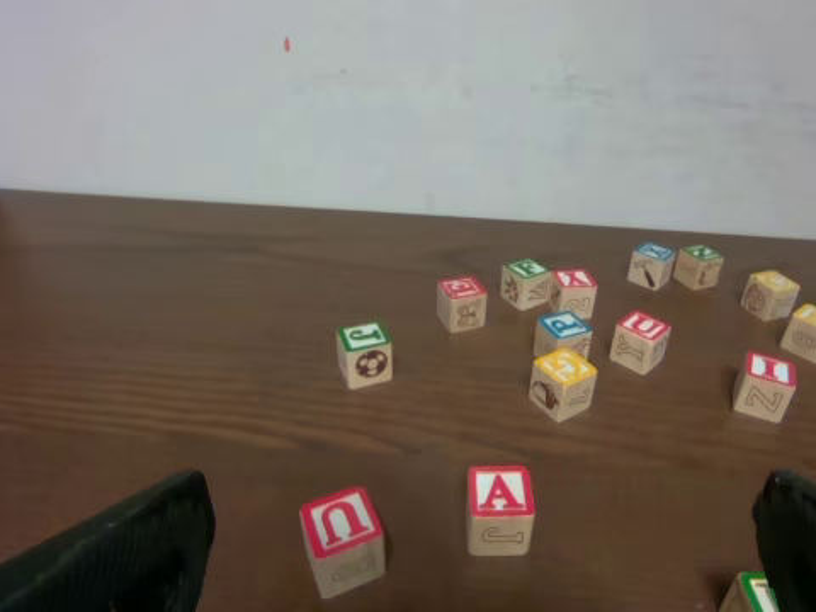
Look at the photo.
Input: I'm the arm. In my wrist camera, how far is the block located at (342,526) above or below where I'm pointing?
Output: down 12.1 cm
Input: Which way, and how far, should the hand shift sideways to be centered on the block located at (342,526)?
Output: left 6.0 cm
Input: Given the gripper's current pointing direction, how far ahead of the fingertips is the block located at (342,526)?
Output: 10.4 cm
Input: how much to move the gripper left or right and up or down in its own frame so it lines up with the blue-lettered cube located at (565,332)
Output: right 5.8 cm / down 10.9 cm
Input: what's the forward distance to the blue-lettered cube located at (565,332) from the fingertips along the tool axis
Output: 26.1 cm
